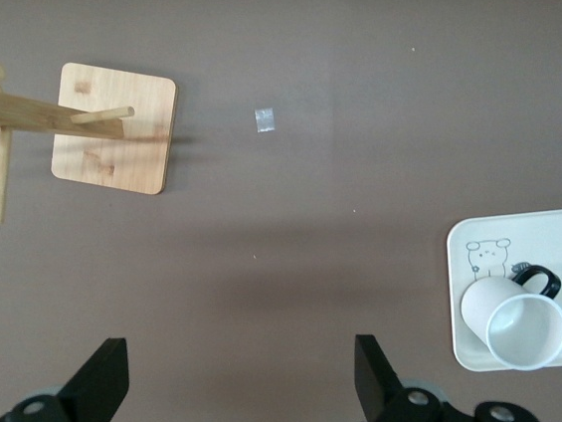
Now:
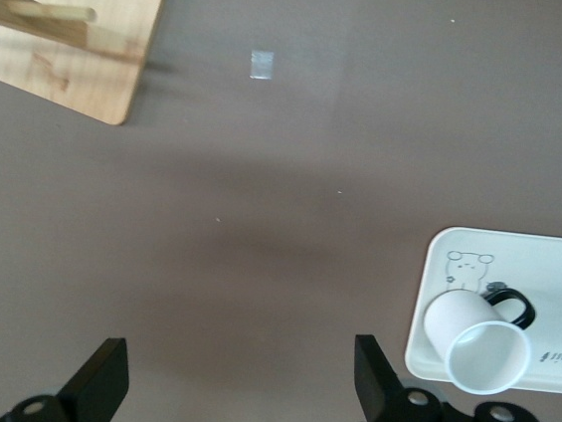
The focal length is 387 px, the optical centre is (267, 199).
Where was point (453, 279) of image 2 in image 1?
[477, 268]
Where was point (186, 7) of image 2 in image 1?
[196, 89]
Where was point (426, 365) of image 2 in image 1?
[476, 357]
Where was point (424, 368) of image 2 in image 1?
[474, 361]
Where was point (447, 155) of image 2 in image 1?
[440, 159]
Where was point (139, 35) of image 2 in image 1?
[163, 119]
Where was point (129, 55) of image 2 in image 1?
[158, 136]
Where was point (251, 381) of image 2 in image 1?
[314, 404]
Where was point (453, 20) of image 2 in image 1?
[413, 48]
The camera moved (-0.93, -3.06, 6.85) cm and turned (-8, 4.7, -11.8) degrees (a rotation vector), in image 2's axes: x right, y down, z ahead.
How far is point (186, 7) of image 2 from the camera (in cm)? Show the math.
In image 1: (196, 89)
Lens distortion: small
Without the rotation = (196, 89) rotated by (8, -4.7, 11.8) degrees = (190, 9)
Disparity in x = 190 - 186 = 4 px, too small to triangulate
Depth by eye ≈ 41.7 cm
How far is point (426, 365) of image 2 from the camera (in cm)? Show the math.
In image 1: (476, 357)
Lens distortion: small
Without the rotation = (476, 357) rotated by (8, -4.7, 11.8) degrees = (400, 325)
Disparity in y = 325 - 365 = -40 px
Pixels from centre = 325 - 199 = 126 px
Depth = (focal length · move down - pixels from centre · move ahead) / disparity = (387 · (-3.06) - 126 · 6.85) / (-40) = (-1184.22 - 863.1) / (-40) = -2047.32 / (-40) = 51.2 cm
